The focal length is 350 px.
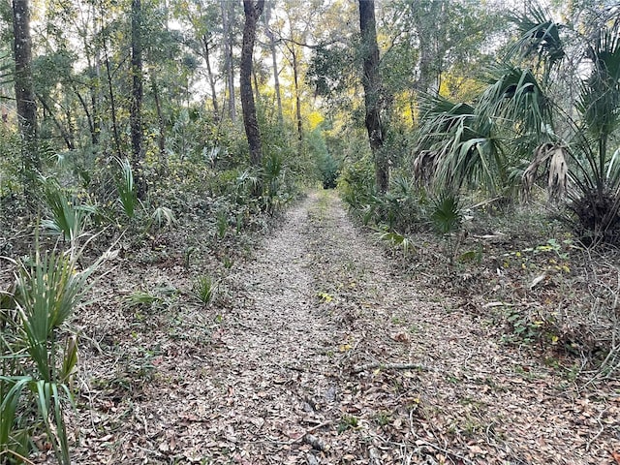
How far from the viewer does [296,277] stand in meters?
5.43

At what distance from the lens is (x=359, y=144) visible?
14703 millimetres

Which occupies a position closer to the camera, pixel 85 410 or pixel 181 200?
pixel 85 410

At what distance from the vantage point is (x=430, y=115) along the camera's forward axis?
5.32 meters

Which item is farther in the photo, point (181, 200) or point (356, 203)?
point (356, 203)

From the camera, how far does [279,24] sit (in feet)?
70.0

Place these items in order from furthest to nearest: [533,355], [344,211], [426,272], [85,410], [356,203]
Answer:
[344,211]
[356,203]
[426,272]
[533,355]
[85,410]

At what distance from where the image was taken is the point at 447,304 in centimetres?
434

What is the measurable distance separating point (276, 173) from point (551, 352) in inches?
252

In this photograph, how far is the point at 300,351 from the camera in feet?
10.9

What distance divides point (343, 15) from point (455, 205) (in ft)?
46.4

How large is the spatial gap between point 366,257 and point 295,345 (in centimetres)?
339

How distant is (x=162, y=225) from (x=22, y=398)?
399cm

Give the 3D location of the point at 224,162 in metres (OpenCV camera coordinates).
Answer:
(-2.46, -2.01, 10.09)

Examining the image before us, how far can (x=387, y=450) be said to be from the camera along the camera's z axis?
2094mm

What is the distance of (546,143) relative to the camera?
4.01m

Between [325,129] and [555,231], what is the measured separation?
24313mm

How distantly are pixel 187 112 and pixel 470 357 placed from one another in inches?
409

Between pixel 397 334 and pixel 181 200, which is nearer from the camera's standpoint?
pixel 397 334

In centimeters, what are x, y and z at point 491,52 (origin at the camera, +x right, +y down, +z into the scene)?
(429, -425, 832)

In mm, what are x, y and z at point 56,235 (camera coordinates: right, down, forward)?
(-2827, 38, 3930)

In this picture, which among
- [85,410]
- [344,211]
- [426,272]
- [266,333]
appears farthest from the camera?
[344,211]

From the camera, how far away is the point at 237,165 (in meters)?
10.6
